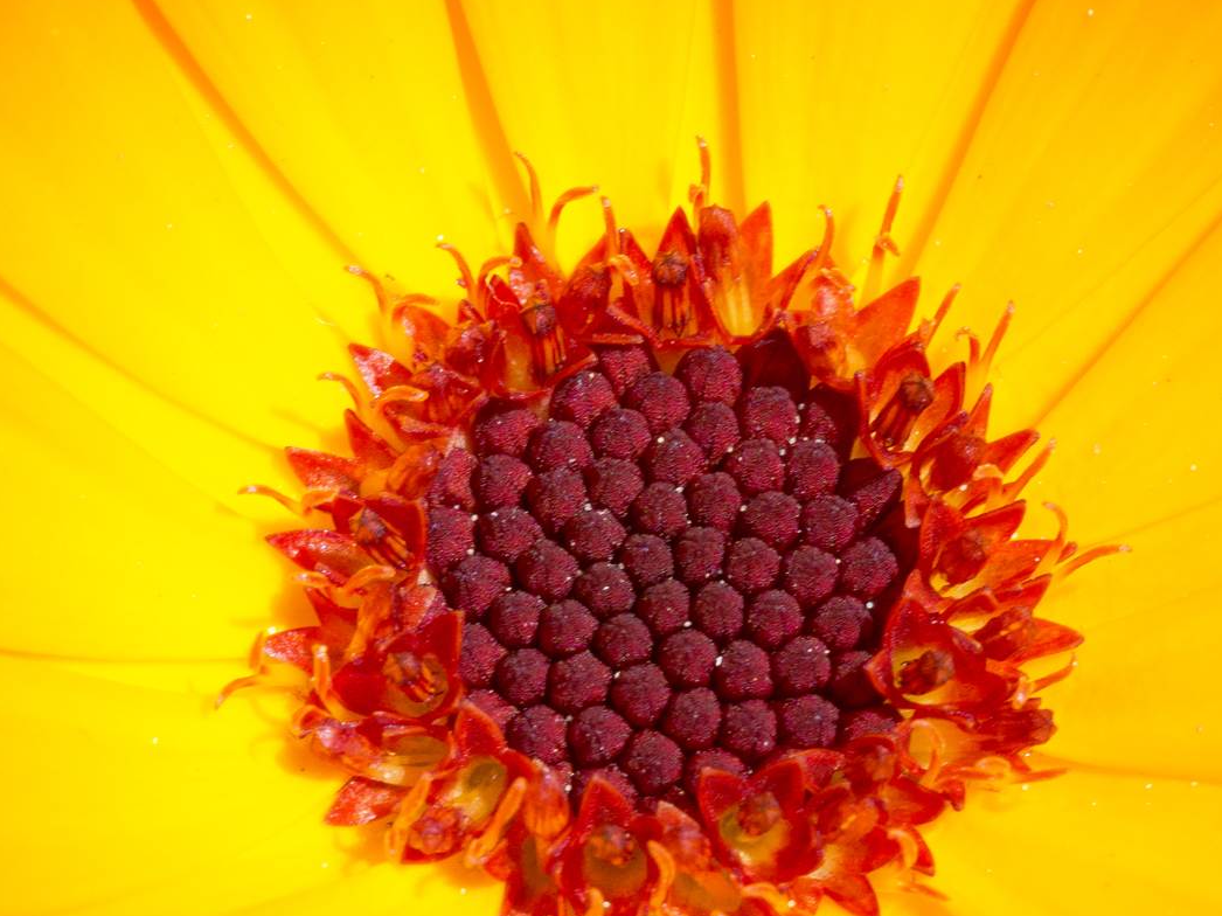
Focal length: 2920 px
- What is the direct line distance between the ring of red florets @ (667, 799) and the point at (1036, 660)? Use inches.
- 0.4 in
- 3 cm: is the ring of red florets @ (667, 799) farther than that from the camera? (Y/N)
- Y
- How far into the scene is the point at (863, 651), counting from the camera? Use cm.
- 6.8 cm
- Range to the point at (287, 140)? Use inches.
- 2.6 in
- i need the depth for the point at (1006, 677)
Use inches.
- 2.6 in
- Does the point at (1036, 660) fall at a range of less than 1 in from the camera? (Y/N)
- N
